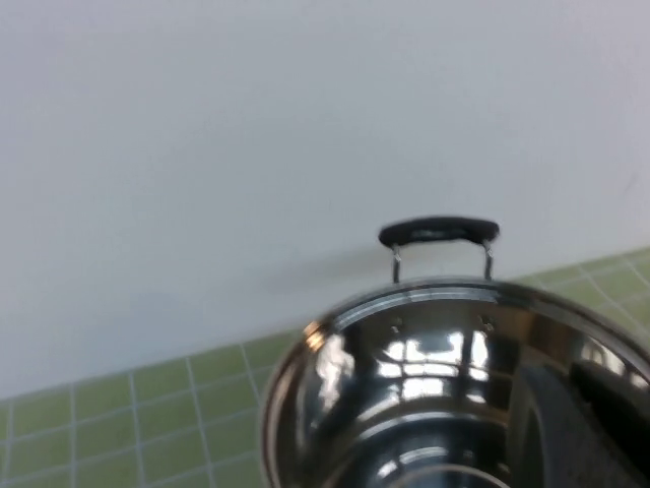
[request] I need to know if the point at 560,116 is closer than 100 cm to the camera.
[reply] yes
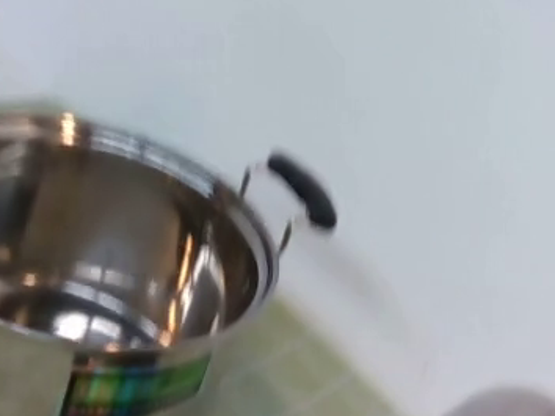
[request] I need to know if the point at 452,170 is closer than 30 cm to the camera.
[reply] no
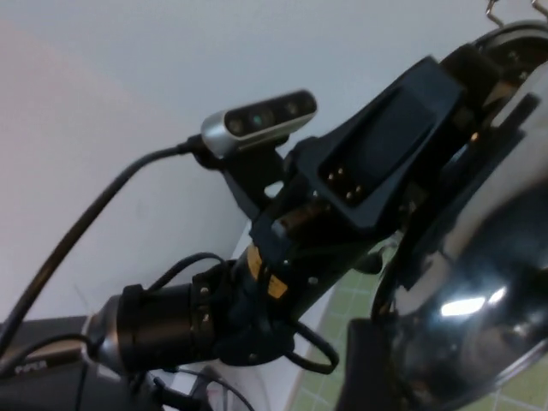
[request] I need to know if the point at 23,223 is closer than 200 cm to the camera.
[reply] yes
